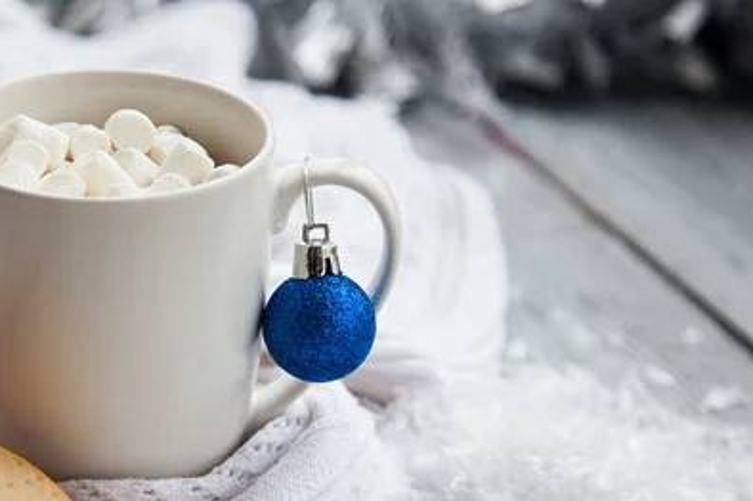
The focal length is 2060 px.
Not the length, the width: how wide is the blue glitter ornament at pixel (318, 310)? Round it. Reply in plain English.

Looks like 3 cm.

How long is the blue glitter ornament at pixel (318, 310) from one end to the other? Round it. Reply in plain English.

I'd guess 6 cm.

Along the viewing direction, how far away is the blue glitter ornament at pixel (318, 310)? Round it. Reply in plain English.

52 cm from the camera.

